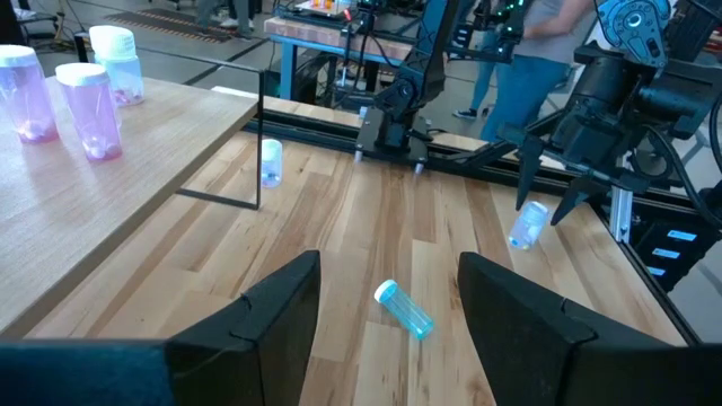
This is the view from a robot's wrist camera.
**Question:** What planar nudge makes the fingers point straight at the pink bottle near (84, 78)? A rough figure will do.
**Answer:** That's 19 cm to the left and 5 cm up.

**Question:** The pink bottle near (84, 78) — how far ahead of the fingertips along the approach axis? A rough figure will do.
**Answer:** Still 14 cm.

